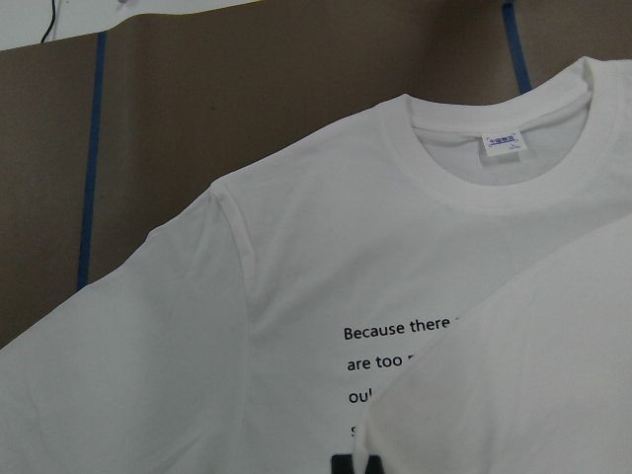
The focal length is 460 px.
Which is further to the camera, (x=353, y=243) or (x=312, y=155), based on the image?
(x=312, y=155)

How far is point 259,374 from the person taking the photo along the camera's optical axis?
351mm

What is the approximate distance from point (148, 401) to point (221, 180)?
0.192 m

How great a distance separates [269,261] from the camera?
377mm

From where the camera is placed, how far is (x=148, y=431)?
0.352 m

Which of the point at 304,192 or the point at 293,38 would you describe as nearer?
the point at 304,192

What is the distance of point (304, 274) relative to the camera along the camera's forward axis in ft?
1.211

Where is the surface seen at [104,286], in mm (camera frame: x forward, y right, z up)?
(394, -184, -44)

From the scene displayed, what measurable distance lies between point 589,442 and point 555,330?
0.223 ft

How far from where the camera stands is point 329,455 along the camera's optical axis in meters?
0.326

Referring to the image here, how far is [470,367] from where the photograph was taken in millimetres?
221

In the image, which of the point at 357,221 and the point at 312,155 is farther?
the point at 312,155

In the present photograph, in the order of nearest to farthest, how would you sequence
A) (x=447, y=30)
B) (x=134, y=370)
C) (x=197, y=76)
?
(x=134, y=370), (x=447, y=30), (x=197, y=76)

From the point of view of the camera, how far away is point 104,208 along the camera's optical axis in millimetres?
418

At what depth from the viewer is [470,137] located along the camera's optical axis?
1.253 ft

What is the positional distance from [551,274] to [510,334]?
49mm

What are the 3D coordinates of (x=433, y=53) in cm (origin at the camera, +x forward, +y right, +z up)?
(41.1, 10.4, 16.4)

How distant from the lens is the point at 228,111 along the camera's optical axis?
1.404 ft

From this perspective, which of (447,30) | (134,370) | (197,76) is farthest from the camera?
(197,76)

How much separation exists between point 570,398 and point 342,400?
0.495 ft

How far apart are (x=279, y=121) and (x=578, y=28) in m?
0.273

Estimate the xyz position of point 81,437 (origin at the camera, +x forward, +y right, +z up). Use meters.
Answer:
(0.359, -0.186, -0.160)

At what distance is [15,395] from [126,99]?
0.284 m
